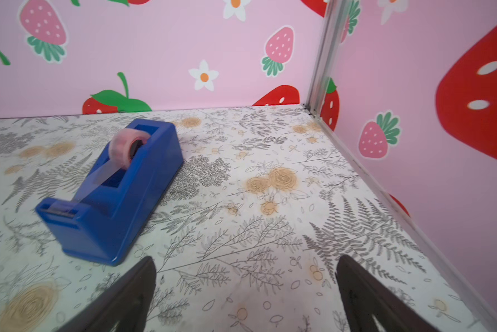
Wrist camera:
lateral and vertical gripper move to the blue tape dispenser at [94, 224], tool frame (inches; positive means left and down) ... [+5, +1]
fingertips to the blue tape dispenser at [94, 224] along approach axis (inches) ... 2
